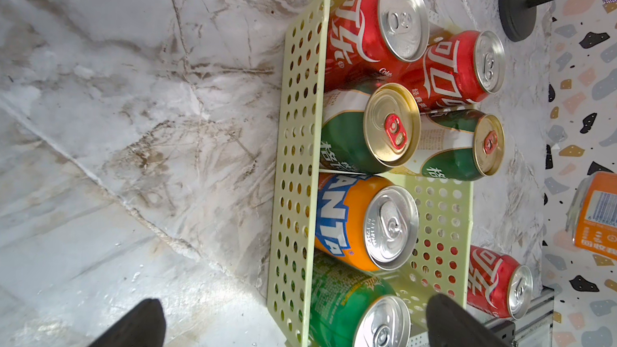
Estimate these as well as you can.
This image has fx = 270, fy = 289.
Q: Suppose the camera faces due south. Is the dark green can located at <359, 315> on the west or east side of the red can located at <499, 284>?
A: east
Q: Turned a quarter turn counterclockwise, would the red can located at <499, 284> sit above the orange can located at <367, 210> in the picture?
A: yes
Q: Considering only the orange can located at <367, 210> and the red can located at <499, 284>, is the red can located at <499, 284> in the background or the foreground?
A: the background
